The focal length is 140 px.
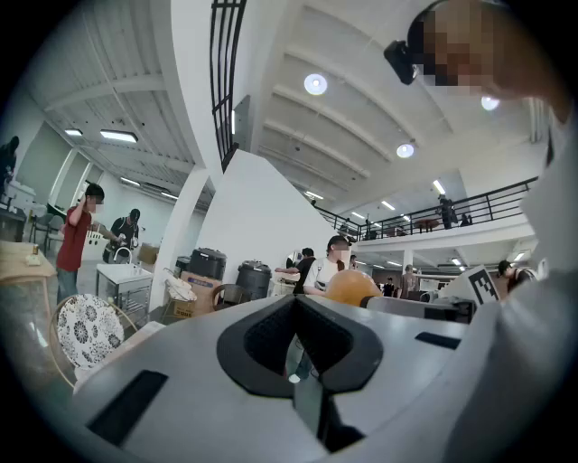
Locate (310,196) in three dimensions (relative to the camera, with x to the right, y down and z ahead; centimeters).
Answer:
(124.6, -212.5, 856.0)

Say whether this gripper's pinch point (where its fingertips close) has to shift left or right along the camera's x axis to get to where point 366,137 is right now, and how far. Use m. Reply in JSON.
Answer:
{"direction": "right", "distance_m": 2.865}

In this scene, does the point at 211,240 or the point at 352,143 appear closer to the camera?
the point at 211,240

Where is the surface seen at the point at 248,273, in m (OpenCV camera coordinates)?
(-0.663, 0.692, 2.053)

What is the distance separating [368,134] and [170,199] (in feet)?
26.825

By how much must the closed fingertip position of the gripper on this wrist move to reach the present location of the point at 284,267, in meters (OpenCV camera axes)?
(-0.138, 0.785, 2.882)

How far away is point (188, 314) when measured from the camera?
4.874 feet

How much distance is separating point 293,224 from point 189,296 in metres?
2.493

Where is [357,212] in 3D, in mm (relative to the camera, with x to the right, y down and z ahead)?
(4360, -1108, 8424)

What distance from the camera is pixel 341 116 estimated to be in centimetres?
388.6

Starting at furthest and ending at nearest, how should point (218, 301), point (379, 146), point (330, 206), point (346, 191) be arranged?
point (330, 206) → point (346, 191) → point (379, 146) → point (218, 301)

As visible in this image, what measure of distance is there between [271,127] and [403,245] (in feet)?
21.073

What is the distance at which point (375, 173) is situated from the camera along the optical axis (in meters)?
5.763

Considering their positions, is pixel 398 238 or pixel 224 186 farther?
pixel 398 238

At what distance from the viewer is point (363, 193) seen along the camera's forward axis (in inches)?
251.71

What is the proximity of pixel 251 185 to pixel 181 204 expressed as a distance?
165.0 centimetres

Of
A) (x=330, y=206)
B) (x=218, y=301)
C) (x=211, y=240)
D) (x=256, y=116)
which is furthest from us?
(x=330, y=206)

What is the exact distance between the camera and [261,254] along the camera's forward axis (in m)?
2.861

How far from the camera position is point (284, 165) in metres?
6.933

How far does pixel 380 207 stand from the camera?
701.7cm

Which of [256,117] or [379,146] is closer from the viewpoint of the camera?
[256,117]

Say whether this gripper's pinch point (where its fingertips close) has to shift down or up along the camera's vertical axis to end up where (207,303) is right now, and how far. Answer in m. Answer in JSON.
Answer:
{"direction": "down", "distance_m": 0.991}

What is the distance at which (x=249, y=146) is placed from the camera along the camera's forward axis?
451.6cm

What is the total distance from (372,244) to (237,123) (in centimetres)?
736.7

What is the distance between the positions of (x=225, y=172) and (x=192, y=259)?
207.7 centimetres

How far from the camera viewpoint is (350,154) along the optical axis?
5331 mm

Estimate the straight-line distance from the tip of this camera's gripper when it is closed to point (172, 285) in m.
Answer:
1.725
